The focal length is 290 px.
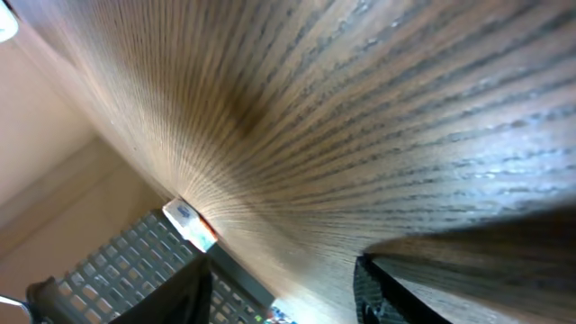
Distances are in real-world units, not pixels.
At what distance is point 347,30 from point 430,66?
11 mm

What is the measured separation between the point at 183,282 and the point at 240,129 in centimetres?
4.2

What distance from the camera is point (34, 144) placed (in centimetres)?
69.2

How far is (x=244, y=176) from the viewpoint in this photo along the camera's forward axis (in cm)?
11.6

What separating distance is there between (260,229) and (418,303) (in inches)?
4.59

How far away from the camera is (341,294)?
6.04 inches

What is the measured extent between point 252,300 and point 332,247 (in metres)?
0.563

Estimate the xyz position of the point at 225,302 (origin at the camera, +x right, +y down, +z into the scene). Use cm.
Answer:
(-11.9, 28.3, 58.0)

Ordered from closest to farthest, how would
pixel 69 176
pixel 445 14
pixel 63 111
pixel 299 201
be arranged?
pixel 445 14 < pixel 299 201 < pixel 63 111 < pixel 69 176

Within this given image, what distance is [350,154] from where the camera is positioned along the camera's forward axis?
5.4cm

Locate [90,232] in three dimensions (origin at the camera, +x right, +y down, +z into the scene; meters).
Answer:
(-0.583, 0.214, 0.866)

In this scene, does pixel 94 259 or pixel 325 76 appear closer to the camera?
pixel 325 76

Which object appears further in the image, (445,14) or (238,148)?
(238,148)

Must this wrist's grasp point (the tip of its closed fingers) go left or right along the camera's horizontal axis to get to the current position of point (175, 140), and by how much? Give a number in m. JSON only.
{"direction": "left", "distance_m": 0.059}

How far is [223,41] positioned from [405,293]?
6.8 centimetres

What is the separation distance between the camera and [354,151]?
5.3cm

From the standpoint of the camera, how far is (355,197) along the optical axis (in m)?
0.065

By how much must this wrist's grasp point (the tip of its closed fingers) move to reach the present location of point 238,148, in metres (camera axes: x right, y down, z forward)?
(-0.015, -0.039, 0.001)

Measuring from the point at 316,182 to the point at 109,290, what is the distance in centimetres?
60.8

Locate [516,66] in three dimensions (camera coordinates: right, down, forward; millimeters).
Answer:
(21, -9, 26)

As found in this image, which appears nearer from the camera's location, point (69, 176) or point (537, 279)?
point (537, 279)

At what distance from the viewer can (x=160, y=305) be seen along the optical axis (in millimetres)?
61

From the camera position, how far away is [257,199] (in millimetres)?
127

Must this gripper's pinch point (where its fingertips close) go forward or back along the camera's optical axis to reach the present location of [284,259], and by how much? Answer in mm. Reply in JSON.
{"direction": "forward", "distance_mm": 97}

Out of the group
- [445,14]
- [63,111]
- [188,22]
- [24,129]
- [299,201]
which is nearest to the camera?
[445,14]

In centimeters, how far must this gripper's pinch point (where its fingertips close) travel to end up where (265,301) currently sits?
56.5

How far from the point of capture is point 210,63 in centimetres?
6.7
